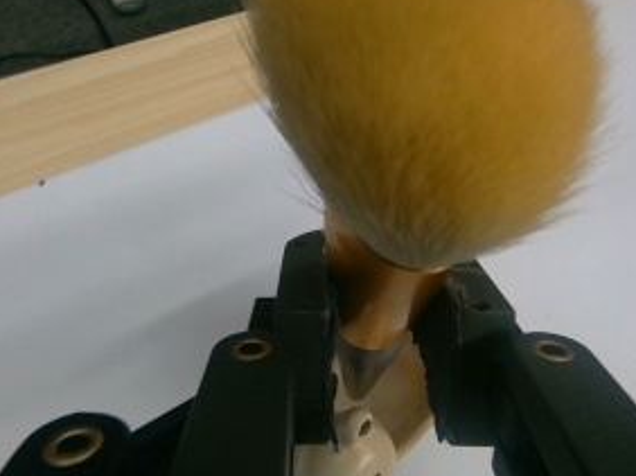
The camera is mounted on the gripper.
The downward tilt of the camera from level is 63 deg.
